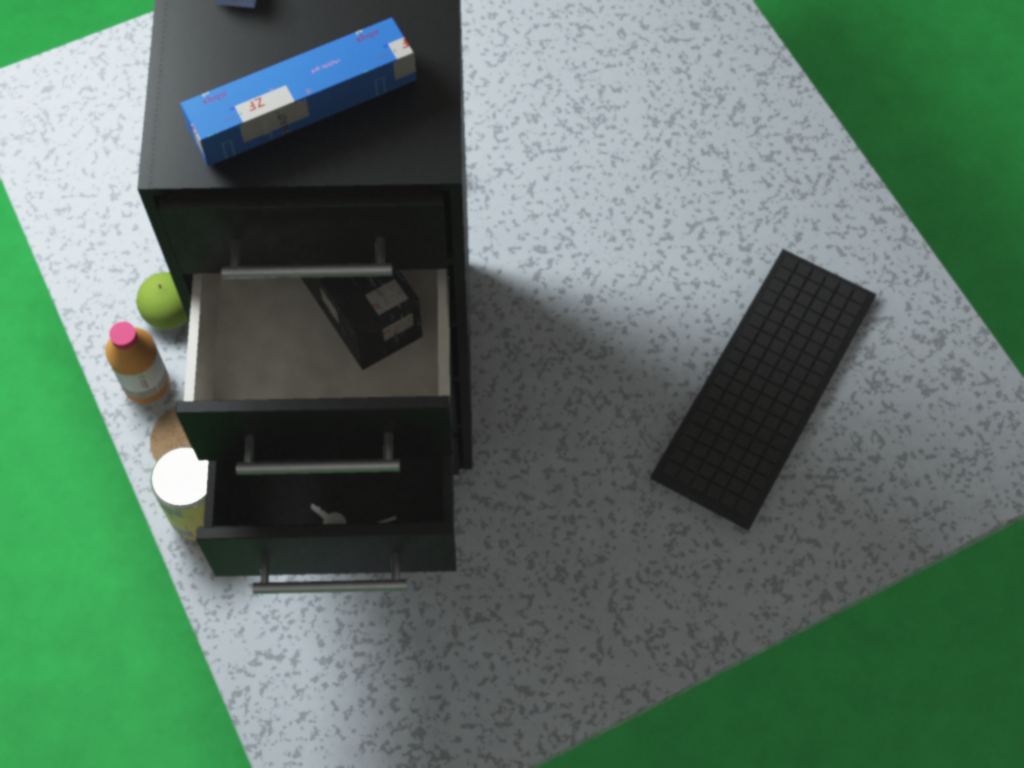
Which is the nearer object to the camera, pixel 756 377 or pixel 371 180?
pixel 371 180

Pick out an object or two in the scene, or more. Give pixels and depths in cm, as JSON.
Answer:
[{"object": "can", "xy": [181, 489], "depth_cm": 166.3}, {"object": "bottle", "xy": [136, 363], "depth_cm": 174.3}]

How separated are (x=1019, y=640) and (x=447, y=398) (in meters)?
1.392

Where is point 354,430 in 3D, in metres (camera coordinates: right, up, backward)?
(-0.139, -0.041, -1.336)

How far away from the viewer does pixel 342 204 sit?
1.243m

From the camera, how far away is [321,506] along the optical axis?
150.0 centimetres

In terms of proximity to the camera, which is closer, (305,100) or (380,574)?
(305,100)

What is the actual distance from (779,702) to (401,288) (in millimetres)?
1193

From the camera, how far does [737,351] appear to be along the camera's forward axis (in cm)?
184.6

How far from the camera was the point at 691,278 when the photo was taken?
1909 millimetres

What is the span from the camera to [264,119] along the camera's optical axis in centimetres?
122.6

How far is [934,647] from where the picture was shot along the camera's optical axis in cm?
233.6

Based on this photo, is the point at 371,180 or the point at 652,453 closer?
the point at 371,180

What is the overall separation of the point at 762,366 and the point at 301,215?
76.4 cm

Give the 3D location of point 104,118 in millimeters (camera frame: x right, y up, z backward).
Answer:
(-540, 352, -2005)

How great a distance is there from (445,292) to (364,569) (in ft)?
0.950

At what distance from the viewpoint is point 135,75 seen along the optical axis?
6.678 ft

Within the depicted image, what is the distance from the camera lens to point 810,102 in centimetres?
202.7
